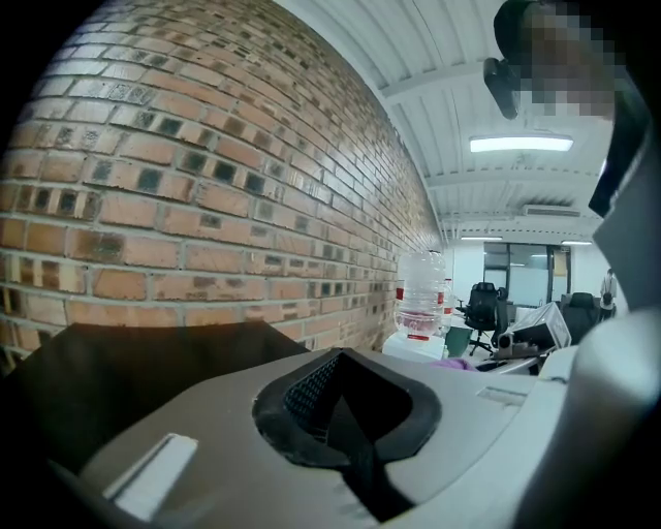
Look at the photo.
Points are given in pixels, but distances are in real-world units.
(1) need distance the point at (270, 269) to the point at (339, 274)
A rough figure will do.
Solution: 264 mm
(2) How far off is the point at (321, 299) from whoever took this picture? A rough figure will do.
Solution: 498 mm
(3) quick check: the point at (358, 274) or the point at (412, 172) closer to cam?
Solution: the point at (358, 274)
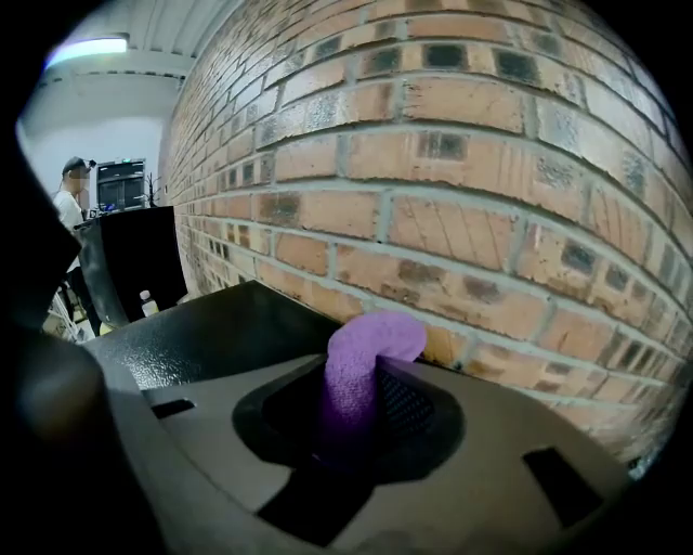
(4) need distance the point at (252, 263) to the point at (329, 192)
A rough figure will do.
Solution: 233 mm
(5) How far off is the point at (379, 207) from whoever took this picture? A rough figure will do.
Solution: 154 mm
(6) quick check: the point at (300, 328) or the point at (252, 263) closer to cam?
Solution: the point at (300, 328)
